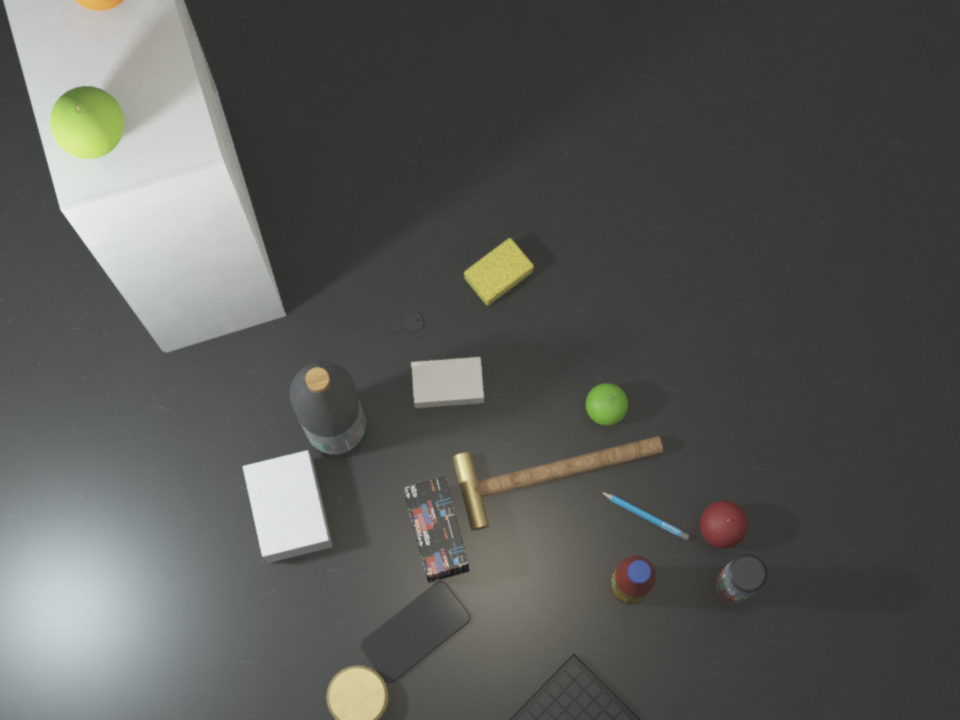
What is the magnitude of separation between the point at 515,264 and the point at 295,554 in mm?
535

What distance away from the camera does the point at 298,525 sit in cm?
231.0

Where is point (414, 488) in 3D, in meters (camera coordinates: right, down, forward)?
(-0.092, 0.181, 2.312)

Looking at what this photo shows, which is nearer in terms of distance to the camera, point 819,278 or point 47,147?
point 47,147

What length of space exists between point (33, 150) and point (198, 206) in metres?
0.683

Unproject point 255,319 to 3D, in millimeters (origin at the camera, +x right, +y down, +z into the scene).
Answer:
(-332, -60, 2428)

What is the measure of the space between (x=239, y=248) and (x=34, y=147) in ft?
1.882

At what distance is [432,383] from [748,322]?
483 millimetres

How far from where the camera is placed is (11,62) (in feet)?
8.404

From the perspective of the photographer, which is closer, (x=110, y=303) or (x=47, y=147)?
(x=47, y=147)

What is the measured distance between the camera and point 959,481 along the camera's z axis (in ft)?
7.857

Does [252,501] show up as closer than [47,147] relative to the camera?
No

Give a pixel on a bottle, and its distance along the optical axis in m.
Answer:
[329, 409], 2.157 m

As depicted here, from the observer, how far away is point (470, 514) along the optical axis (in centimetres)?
235.9

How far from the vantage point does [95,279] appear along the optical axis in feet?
8.110

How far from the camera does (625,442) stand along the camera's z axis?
7.904 ft

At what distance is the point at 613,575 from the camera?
2.304 m

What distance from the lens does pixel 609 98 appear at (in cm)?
254.7
